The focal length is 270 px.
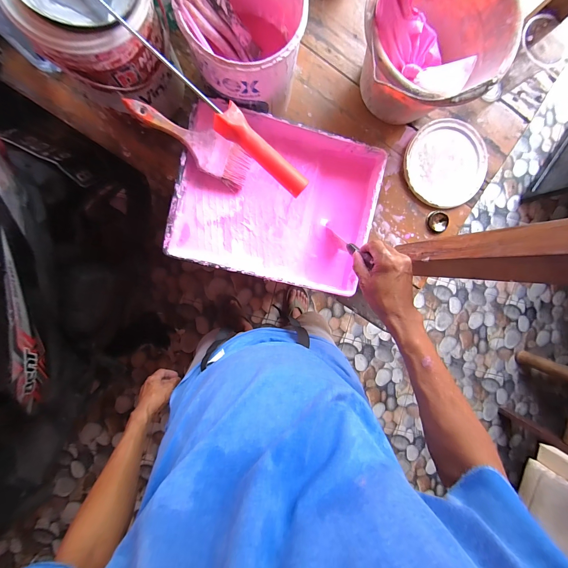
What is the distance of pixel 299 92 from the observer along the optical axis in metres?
0.564

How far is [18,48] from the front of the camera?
0.473 metres

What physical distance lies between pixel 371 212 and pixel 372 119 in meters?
0.234

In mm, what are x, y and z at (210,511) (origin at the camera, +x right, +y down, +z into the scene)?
(-57, 178, 211)

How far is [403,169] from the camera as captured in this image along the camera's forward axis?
0.586 m

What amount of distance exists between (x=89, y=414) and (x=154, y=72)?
1498 mm

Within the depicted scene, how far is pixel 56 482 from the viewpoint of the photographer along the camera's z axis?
128.1 centimetres

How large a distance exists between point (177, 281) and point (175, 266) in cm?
7.3

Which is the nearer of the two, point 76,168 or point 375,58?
point 375,58

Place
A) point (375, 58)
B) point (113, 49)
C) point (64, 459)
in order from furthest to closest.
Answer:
point (64, 459)
point (375, 58)
point (113, 49)

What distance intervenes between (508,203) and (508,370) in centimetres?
89.4

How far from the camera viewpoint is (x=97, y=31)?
0.341 meters

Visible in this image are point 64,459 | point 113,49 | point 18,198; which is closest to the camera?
point 113,49

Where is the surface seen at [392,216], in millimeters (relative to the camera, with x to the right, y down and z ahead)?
(239, -149, 594)

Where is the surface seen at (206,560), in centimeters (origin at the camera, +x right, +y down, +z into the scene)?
(-5.1, 18.2, 17.8)

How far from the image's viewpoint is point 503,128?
60.2 cm

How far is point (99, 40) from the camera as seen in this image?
0.347 m

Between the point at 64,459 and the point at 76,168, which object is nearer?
the point at 76,168

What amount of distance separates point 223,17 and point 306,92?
0.653 feet

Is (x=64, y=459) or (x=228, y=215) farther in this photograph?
(x=64, y=459)

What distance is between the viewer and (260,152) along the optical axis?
1.144 ft

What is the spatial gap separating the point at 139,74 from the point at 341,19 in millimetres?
440

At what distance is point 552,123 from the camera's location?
141.7 centimetres
